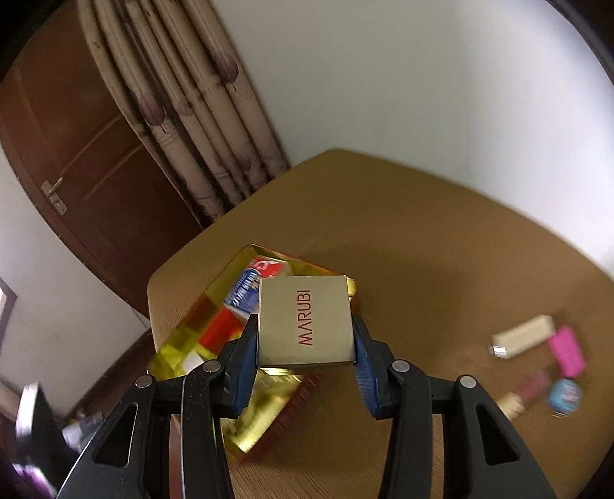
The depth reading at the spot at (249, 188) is 35 in.
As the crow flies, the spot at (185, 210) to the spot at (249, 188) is 11 in.
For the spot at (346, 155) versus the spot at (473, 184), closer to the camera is the spot at (473, 184).
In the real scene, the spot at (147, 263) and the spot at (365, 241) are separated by 36 in, point to point.
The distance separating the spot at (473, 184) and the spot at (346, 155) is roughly 14 in.
